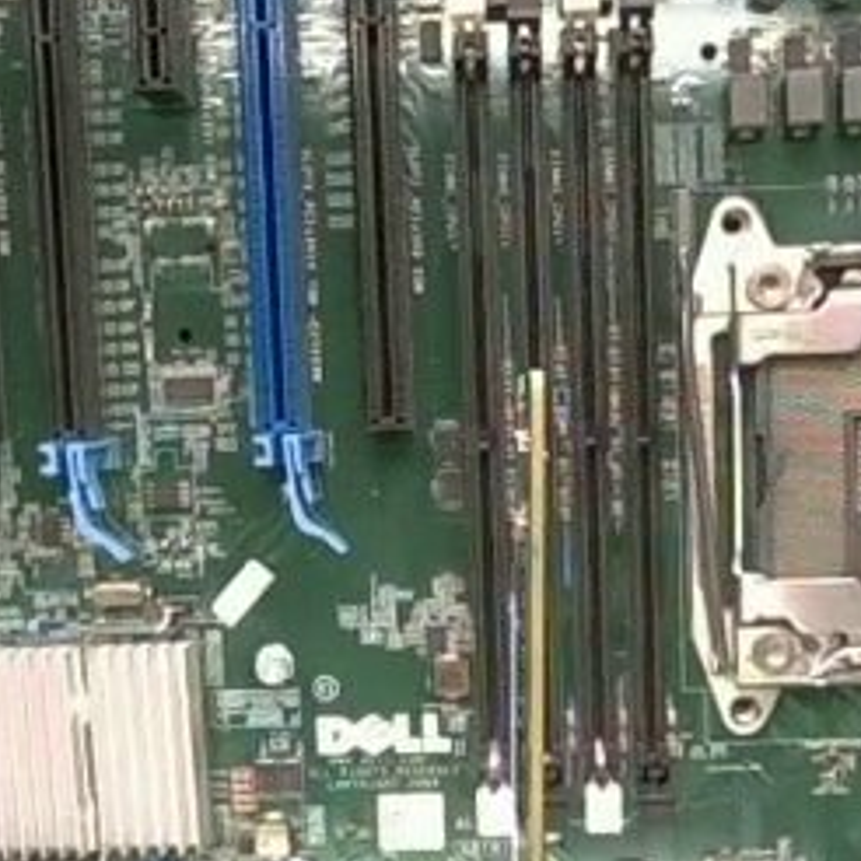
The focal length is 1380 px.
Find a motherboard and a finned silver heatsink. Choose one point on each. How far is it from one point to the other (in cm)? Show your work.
Motherboard: pixel (603, 432), depth ≈ 26.6 cm
Finned silver heatsink: pixel (85, 729), depth ≈ 27.1 cm
Difference in the image plane ≈ 11.7 cm
Depth difference = 27.1 − 26.6 = 0.5 cm
Straight-line distance = √(difference in the image plane² + depth difference²) = √(11.7² + 0.5²) = 11.7 cm
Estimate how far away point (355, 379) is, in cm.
26.9
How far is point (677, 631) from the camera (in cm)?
27.1
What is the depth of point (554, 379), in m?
0.266
